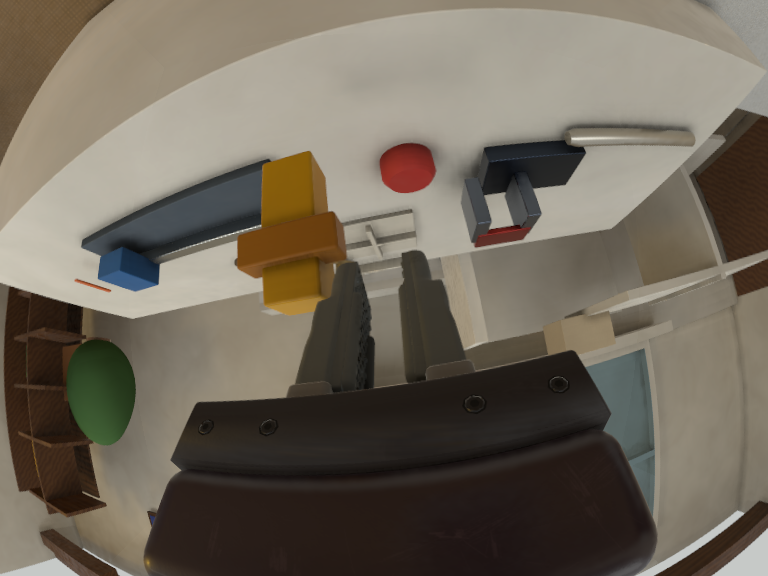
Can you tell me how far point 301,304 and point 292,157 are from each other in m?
0.092

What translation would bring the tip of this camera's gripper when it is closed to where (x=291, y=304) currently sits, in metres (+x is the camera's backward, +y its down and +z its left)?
(-0.016, 0.012, 0.050)

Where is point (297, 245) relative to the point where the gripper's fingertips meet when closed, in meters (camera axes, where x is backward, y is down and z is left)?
(-0.011, -0.019, 0.046)

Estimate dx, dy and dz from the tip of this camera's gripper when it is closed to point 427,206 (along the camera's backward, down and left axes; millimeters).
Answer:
(-305, -115, -62)

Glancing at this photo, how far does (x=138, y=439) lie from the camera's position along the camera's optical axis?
1884 mm

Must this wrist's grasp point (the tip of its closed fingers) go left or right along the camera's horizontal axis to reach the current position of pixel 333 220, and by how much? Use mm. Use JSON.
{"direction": "left", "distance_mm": 27}

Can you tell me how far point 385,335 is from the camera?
1824 mm

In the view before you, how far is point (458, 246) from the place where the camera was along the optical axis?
2.106 feet

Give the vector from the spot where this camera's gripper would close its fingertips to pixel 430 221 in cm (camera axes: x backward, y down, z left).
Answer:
(-35.7, -10.4, -7.4)

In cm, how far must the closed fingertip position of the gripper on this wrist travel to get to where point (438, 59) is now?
19.1

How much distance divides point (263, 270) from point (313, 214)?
0.042m

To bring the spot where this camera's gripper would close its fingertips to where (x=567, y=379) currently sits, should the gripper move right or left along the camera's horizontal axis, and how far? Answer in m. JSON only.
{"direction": "right", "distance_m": 0.036}

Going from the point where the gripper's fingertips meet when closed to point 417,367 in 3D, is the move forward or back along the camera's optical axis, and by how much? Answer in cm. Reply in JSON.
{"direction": "back", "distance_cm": 7.0}

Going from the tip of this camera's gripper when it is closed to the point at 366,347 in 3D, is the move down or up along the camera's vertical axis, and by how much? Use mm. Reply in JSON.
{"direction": "down", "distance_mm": 26}

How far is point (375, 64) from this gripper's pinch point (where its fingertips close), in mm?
179

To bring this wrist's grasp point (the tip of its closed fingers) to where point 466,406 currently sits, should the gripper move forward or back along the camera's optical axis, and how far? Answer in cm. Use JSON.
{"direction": "back", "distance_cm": 9.6}

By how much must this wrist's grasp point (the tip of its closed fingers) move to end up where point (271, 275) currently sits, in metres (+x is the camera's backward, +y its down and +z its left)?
(-0.016, -0.004, 0.062)

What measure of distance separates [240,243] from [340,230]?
5.8 centimetres

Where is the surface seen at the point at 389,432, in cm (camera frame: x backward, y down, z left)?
(-5.7, 2.7, -0.1)

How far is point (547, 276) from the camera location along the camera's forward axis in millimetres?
1504
